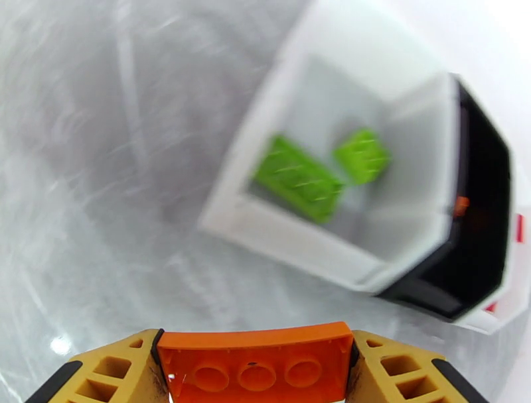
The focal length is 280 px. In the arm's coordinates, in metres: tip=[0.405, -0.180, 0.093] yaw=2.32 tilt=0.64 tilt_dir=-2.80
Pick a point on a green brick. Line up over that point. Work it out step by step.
Green brick: pixel (297, 178)
Spot straight below the gripper: (264, 346)
Offset right in the image ≈ 0.045 m
Offset up in the image ≈ 0.078 m
Image right, in the arm's axes = (cos(yaw), sin(yaw)) = (cos(2.32), sin(2.32)) = (-0.681, 0.732)
Image up, in the arm's axes = (-sin(yaw), cos(yaw)) = (-0.732, -0.681)
Move = offset right * image right + offset up * image up = 0.045 * (-0.681, 0.732) + 0.078 * (-0.732, -0.681) = (-0.088, -0.020) m
Goal = tip + move = (0.405, -0.180) + (-0.088, -0.020) = (0.317, -0.200) m
Length of the move = sqrt((-0.088)^2 + (-0.020)^2) = 0.090 m
Lined up to begin with (within 0.02 m)? 0.090 >= 0.02, so no
